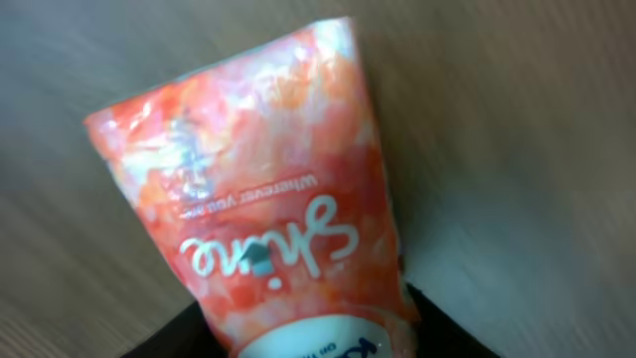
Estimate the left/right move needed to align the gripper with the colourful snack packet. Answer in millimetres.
Best guess: 13 mm to the left.
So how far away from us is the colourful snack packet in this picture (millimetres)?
58 mm or so.
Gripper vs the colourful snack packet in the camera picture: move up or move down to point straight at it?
Shift up.
